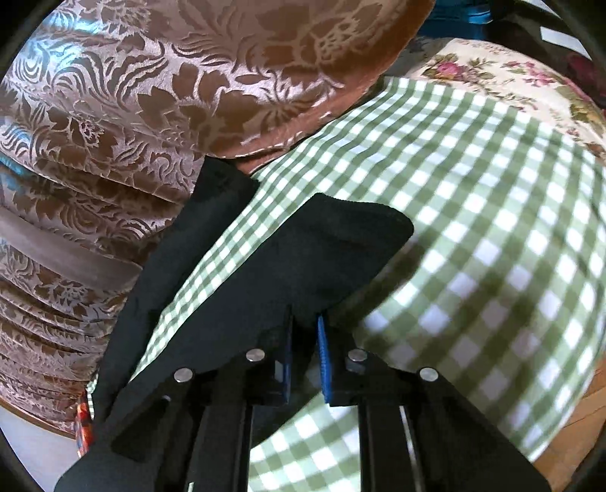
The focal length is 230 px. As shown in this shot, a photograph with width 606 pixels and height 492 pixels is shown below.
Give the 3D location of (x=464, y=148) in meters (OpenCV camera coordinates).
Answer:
(0.150, -0.097, 0.160)

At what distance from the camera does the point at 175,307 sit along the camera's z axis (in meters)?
0.308

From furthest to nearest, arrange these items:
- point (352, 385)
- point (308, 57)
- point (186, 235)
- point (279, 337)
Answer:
point (186, 235)
point (308, 57)
point (279, 337)
point (352, 385)

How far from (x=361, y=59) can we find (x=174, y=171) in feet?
1.168

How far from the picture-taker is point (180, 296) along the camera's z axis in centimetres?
30.9

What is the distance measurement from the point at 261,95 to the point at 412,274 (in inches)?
11.43

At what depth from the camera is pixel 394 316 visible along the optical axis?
0.469 ft

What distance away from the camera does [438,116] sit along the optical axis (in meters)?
0.192

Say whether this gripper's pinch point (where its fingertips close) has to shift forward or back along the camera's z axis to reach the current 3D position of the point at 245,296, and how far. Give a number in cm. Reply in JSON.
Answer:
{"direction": "forward", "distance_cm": 6.4}

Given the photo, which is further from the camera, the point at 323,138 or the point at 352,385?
the point at 323,138

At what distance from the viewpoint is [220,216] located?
315mm

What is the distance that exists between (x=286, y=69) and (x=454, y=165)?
264 millimetres

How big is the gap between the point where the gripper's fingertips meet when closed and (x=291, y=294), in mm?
30

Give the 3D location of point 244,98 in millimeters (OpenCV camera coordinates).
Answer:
(-78, -209, 256)

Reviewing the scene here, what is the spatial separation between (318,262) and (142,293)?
14.61 inches

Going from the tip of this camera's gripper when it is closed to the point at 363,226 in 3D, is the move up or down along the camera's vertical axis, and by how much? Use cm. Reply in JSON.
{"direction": "up", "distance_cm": 5.4}

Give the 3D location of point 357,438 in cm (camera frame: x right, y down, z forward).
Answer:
(3.6, 11.9, 11.2)

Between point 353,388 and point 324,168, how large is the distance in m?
0.236

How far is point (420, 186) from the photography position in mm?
174

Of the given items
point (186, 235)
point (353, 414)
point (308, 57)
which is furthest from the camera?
point (186, 235)

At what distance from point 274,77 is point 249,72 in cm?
3.6

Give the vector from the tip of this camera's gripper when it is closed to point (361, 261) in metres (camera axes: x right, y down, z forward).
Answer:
(0.034, -0.032, 0.006)

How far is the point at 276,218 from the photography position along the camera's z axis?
262 millimetres

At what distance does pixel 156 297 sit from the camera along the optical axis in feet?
1.057

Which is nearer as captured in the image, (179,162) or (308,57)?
(308,57)

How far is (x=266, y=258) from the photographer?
0.194m

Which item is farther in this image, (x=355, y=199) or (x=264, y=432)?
(x=355, y=199)
